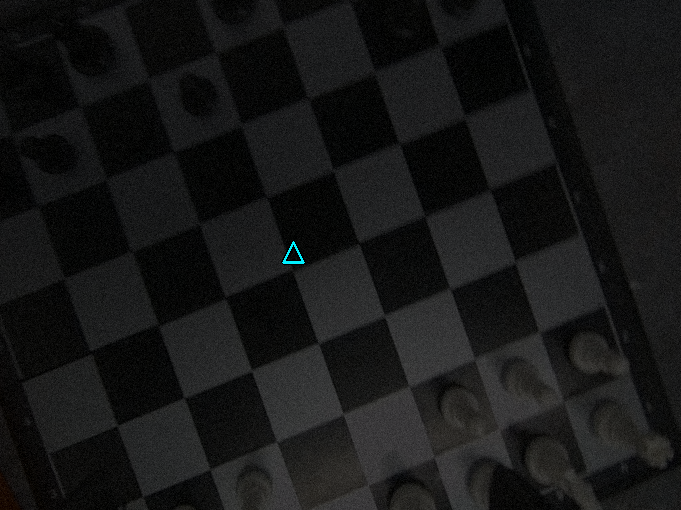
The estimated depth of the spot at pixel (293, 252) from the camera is 20.2 cm.
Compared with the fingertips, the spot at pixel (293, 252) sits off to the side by 0.3 cm left.
